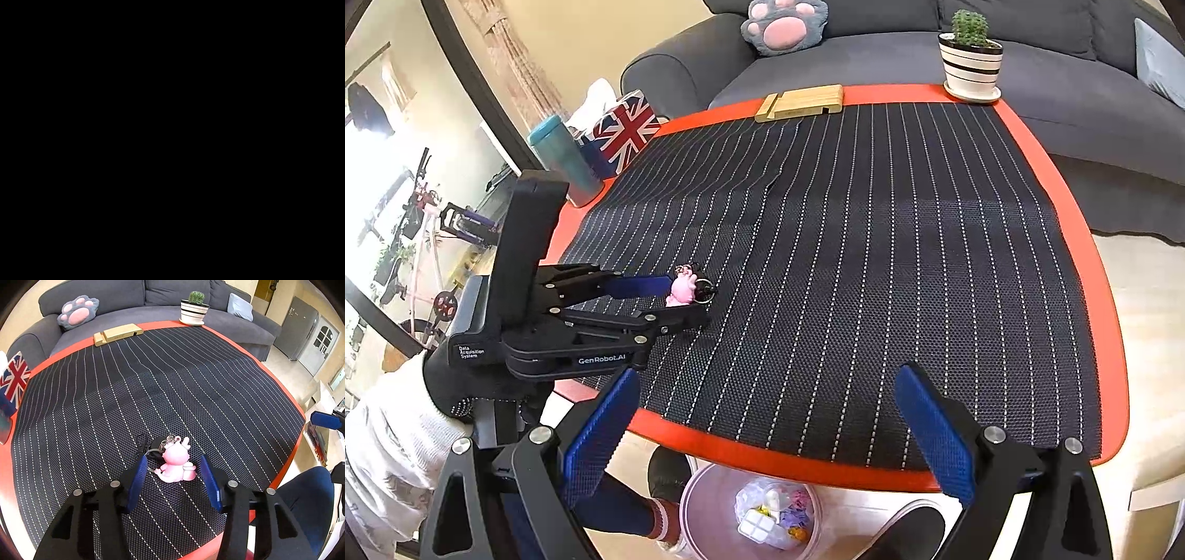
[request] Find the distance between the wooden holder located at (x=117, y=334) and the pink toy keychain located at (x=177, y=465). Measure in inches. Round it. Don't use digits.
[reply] Thirteen inches
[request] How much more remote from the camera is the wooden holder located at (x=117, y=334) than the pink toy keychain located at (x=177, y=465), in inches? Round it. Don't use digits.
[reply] Five inches
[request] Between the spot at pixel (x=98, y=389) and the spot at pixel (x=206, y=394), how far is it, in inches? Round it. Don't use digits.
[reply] Six inches
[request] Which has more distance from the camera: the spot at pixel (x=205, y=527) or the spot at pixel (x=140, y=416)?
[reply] The spot at pixel (x=140, y=416)
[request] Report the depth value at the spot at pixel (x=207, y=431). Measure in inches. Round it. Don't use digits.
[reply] Six inches
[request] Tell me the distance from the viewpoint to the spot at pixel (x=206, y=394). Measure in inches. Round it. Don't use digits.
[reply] Seven inches
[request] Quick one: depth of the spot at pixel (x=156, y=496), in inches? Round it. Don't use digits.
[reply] Four inches
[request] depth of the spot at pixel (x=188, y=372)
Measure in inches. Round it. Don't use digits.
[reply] Eight inches
